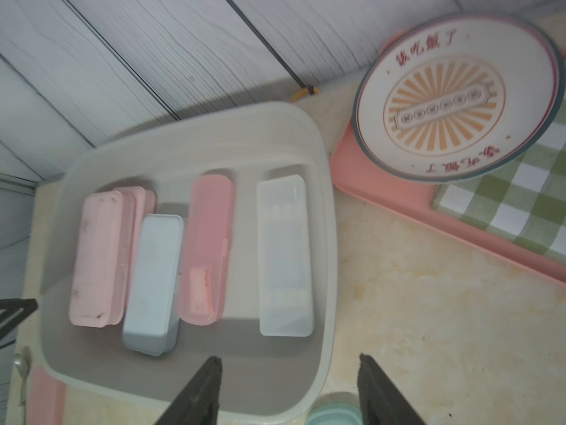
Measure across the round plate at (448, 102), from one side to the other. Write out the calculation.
Real span ≈ 19.4 cm
Edge pixels: (422, 26), (495, 168)
Apparent span = sqrt((495 - 422)^2 + (168 - 26)^2) = 160 px
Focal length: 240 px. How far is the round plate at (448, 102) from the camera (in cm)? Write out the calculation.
Distance from the camera = focal length * real span / apparent span = 240 * 19.4 / 160 = 29.1 cm
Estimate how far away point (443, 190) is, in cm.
27.4
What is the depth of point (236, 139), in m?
0.375
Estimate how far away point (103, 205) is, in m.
0.410
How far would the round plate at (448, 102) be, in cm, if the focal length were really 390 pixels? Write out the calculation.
Distance from the camera = focal length * real span / apparent span = 390 * 19.4 / 160 = 47.3 cm
